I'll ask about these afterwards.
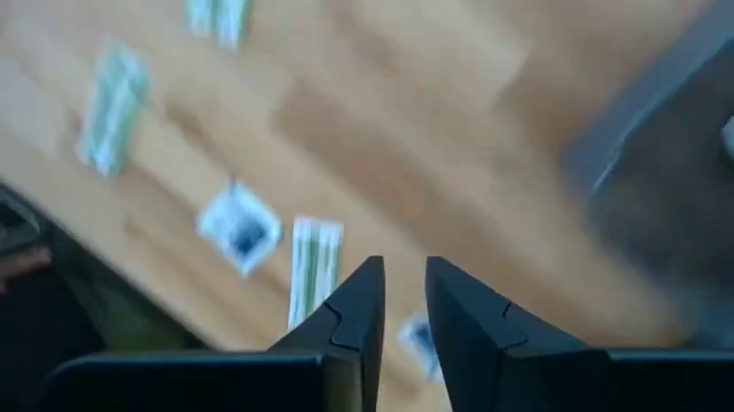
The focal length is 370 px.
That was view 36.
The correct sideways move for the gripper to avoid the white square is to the right.
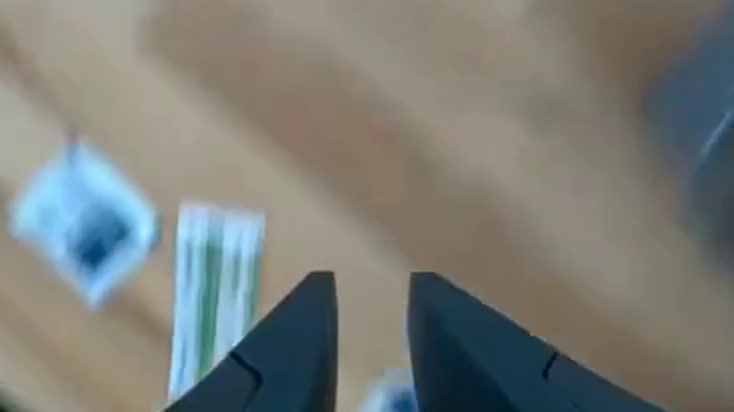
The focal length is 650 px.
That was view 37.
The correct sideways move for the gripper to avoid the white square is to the right.
